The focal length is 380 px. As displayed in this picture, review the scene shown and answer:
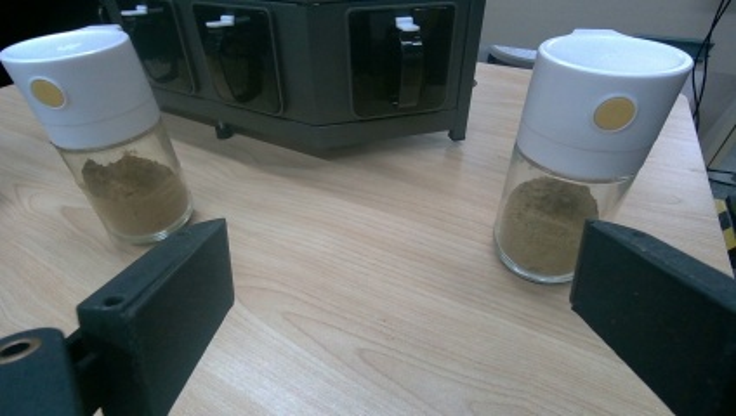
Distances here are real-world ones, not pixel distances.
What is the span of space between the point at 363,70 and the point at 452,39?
6.3 cm

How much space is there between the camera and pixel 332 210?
9.86 inches

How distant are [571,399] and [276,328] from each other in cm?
13.0

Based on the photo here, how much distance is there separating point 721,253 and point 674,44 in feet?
4.956

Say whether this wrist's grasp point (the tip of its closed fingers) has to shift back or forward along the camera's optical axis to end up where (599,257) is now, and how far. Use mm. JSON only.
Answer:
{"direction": "back", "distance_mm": 27}

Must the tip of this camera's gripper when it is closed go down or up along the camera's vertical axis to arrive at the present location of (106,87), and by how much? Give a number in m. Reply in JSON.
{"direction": "up", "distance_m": 0.063}

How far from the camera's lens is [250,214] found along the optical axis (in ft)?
0.820

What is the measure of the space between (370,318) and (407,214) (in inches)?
3.24

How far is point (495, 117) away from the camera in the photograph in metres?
0.351

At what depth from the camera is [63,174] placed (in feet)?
0.971

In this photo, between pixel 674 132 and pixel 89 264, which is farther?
pixel 674 132

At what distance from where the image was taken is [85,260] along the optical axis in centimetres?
22.0

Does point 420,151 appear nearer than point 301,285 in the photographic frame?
No

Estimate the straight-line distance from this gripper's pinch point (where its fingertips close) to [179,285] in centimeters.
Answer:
6.2

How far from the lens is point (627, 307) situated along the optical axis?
0.078 meters

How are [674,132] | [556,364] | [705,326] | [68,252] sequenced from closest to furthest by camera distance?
[705,326]
[556,364]
[68,252]
[674,132]

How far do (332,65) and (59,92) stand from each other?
14.2 centimetres

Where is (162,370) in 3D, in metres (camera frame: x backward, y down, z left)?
(-0.064, 0.028, 0.035)

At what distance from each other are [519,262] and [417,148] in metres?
0.145

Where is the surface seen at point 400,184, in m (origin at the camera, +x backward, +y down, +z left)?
(-0.270, -0.017, -0.023)

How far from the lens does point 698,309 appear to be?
6.4 centimetres

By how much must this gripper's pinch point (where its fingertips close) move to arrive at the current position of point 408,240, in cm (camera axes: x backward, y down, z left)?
(-11.3, 1.3, -1.6)

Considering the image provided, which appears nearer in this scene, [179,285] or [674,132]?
[179,285]

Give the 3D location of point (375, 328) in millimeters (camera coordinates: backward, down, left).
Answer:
(-179, 57, -4)

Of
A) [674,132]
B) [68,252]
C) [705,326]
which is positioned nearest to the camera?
[705,326]

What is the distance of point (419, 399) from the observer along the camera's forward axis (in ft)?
0.499

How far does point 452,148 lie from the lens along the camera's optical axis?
1.012 ft
